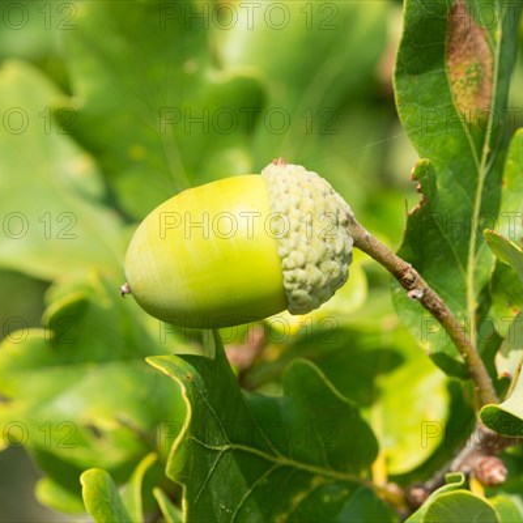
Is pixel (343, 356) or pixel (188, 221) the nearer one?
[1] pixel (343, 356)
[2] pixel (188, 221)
2
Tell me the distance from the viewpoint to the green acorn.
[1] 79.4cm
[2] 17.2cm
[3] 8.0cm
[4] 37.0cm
2
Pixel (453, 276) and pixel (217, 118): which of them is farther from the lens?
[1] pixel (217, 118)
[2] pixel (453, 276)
1
